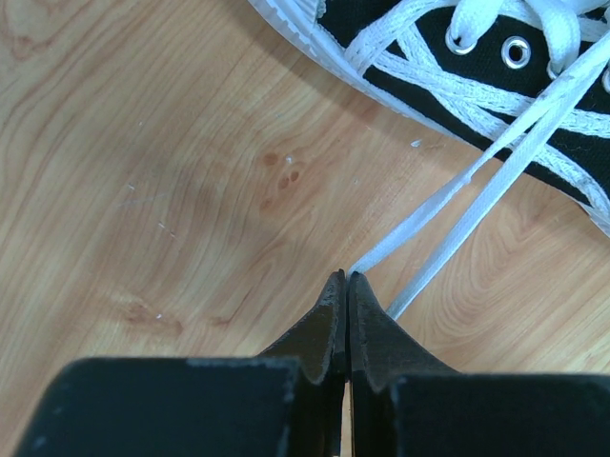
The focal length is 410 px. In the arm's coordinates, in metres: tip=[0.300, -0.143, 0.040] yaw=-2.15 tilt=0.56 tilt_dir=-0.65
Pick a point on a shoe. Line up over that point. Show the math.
Shoe: at (590, 88)
Spot straight below the gripper: (345, 247)
Offset right in the picture ≈ 0.063 m
Offset up in the picture ≈ 0.068 m
Picture right, in the arm's axes = (cos(yaw), sin(yaw)) = (cos(-2.15), sin(-2.15)) = (-0.547, -0.837)
Picture up, in the arm's axes = (-sin(yaw), cos(yaw)) = (0.837, -0.547)
Move = offset right × picture right + offset up × picture up = 0.063 × (-0.547, -0.837) + 0.068 × (0.837, -0.547) = (0.022, -0.090) m
Goal = tip + move = (0.300, -0.143) + (0.022, -0.090) = (0.322, -0.233) m
Length of the move = √(0.022² + (-0.090)²) = 0.093 m
Lined up to begin with (within 0.02 m)? 0.093 ≥ 0.02, so no
